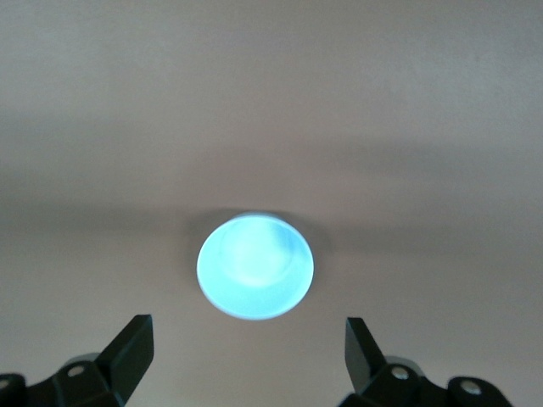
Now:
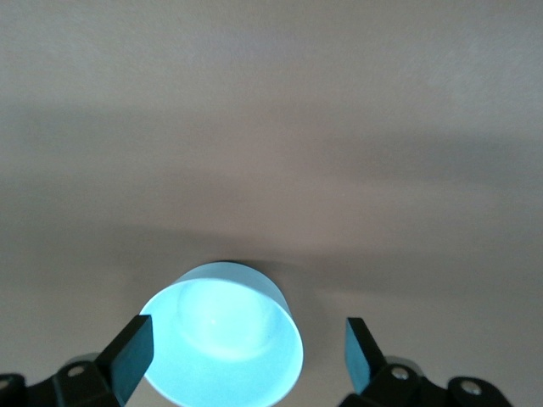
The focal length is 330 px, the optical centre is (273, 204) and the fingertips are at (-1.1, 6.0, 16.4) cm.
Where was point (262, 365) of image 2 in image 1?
[280, 288]
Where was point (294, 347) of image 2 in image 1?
[305, 268]
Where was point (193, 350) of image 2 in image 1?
[229, 280]
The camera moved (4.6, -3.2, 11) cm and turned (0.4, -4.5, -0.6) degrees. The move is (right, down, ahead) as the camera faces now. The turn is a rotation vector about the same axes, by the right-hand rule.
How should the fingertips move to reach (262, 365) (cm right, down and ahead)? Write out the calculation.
Same point in image 1: (280, 288)
Lens distortion: small
With the camera's turn undone = (280, 288) rotated by (-0.4, 4.5, 0.6) degrees = (305, 291)
Parallax in y = 291 − 365 = -74 px
Pixels from centre = 291 − 204 = 87 px
Depth = (focal length × move down − pixels from centre × move ahead) ÷ parallax = (330 × (-3.2) − 87 × 11) ÷ (-74) = (-1056 − 957) ÷ (-74) = -2013 ÷ (-74) = 27.2 cm
Right of the camera ≈ -0.9 cm
Down from the camera ≈ 13.5 cm
From the fingertips = (right, down, depth) − fingertips = (-0.9, 13.5, 27.2) − (-1.1, 6.0, 16.4) = (0.2, 7.5, 10.8) cm
Between the fingers? no
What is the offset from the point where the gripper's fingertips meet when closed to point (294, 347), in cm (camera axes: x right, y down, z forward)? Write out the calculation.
Same point in image 1: (305, 268)
Lens distortion: small
With the camera's turn undone = (305, 268) rotated by (-0.4, 4.5, 0.6) degrees = (331, 272)
Parallax in y = 272 − 347 = -75 px
Pixels from centre = 272 − 204 = 68 px
Depth = (focal length × move down − pixels from centre × move ahead) ÷ parallax = (330 × (-3.2) − 68 × 11) ÷ (-75) = (-1056 − 748) ÷ (-75) = -1804 ÷ (-75) = 24.1 cm
Right of the camera = (x − centre x) × depth ÷ focal length = (294 − 273) × 24.1 ÷ 330 = 1.5 cm
Down from the camera = (y − centre y) × depth ÷ focal length = (347 − 204) × 24.1 ÷ 330 = 10.4 cm
From the fingertips = (right, down, depth) − fingertips = (1.5, 10.4, 24.1) − (-1.1, 6.0, 16.4) = (2.6, 4.4, 7.7) cm
Between the fingers? no
